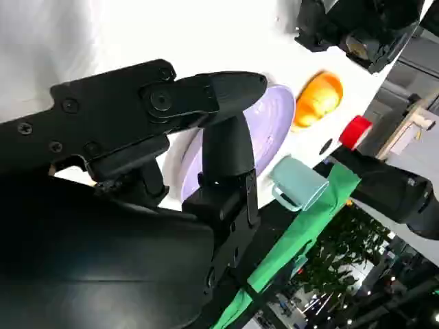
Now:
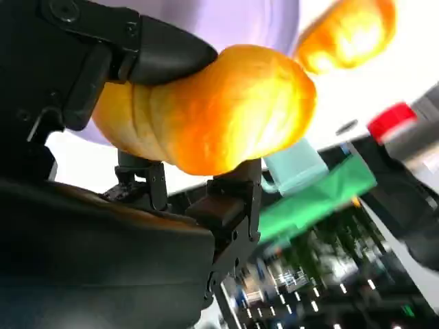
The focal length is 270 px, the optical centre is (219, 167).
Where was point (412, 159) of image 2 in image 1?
[382, 152]
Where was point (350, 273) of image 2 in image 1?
[372, 276]
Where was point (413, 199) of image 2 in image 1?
[395, 184]
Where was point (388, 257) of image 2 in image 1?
[397, 245]
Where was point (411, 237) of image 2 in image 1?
[409, 216]
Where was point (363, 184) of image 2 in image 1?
[350, 184]
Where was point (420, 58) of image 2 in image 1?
[358, 89]
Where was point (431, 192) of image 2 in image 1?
[407, 172]
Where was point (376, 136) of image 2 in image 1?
[347, 144]
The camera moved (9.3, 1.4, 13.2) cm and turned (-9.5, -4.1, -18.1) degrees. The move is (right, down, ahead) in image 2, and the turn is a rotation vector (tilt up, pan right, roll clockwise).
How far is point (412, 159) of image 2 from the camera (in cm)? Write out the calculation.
Match in image 1: (382, 152)
Lens distortion: small
With the camera's turn undone = (382, 152) rotated by (9.5, 4.1, 18.1) degrees = (414, 163)
Shift in y = 163 - 159 = 4 px, too small to triangulate
Estimated depth ≈ 170.7 cm
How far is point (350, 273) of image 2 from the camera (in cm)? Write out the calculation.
Match in image 1: (372, 276)
Lens distortion: small
With the camera's turn undone = (372, 276) rotated by (9.5, 4.1, 18.1) degrees = (353, 273)
Shift in x = 353 - 350 = 3 px, too small to triangulate
Estimated depth ≈ 382.2 cm
